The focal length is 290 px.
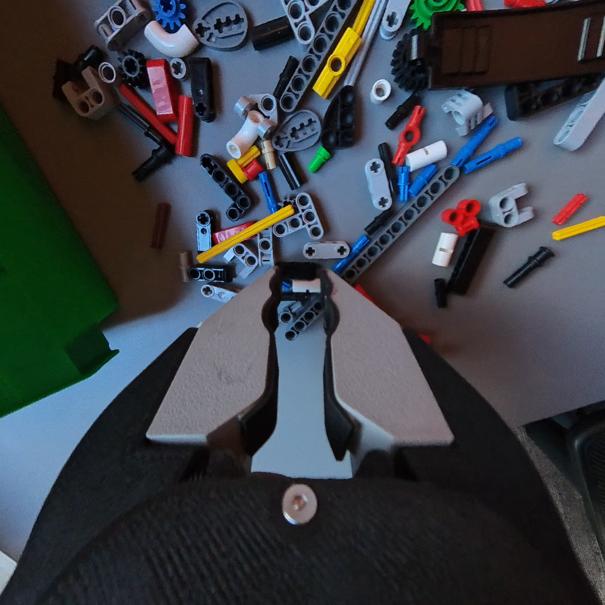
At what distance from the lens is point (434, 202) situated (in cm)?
14.5

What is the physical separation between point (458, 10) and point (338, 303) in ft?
0.379

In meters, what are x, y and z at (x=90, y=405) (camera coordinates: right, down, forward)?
(-0.146, 0.071, 0.205)

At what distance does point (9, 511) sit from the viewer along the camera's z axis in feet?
0.826

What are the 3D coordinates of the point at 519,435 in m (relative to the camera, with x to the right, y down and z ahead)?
(0.438, 0.266, 0.596)

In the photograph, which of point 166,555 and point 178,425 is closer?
point 166,555

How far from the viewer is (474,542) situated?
1.82 inches

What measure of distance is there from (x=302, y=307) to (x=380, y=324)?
7.2cm

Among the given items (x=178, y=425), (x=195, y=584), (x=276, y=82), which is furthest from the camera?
(x=276, y=82)

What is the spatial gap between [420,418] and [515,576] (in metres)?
0.028

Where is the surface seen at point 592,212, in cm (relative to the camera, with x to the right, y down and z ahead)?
(14.1, -4.4, 14.2)

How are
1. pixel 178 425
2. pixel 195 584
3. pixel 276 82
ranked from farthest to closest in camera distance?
pixel 276 82 → pixel 178 425 → pixel 195 584

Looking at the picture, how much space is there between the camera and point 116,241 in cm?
16.1

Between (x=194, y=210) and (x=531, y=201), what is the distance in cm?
16.8

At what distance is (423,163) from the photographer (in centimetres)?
13.2

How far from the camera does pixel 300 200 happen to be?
14.5 cm

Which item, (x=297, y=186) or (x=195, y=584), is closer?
(x=195, y=584)

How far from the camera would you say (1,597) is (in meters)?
0.044

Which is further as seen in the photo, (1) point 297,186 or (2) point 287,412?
(2) point 287,412

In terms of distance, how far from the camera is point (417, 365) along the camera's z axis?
0.082m

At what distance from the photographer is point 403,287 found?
0.532 feet

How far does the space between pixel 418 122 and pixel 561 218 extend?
0.275 ft

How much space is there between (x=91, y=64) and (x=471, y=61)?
15.9 cm
